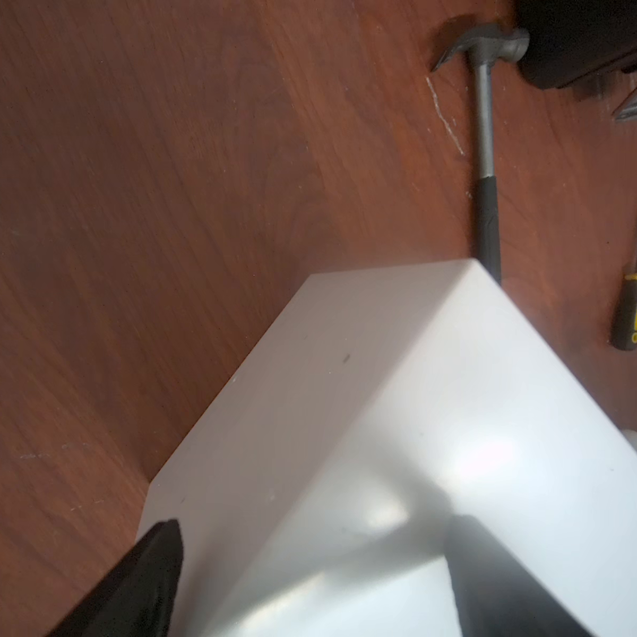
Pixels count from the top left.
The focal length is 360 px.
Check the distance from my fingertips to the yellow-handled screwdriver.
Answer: 343 mm
